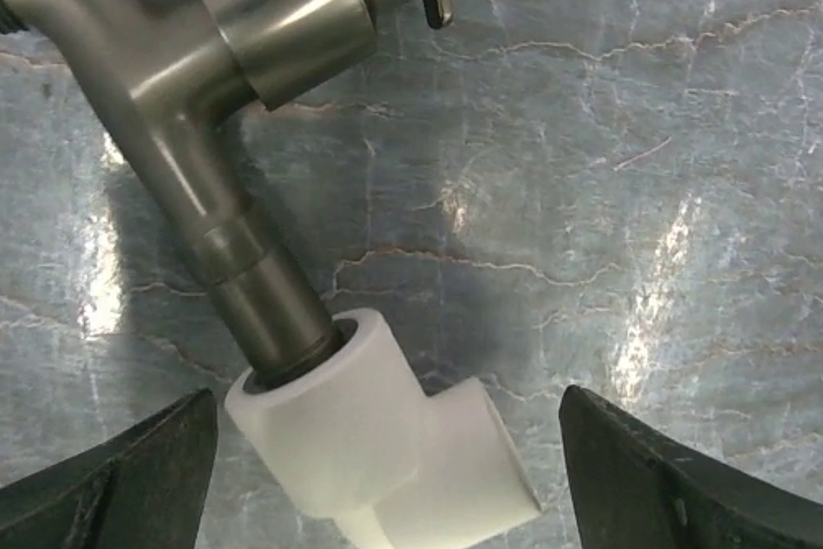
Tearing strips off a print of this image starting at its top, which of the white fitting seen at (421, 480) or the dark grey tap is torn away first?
The dark grey tap
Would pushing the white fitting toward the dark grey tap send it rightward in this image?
No
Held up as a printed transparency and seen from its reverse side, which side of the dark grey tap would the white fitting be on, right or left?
Left
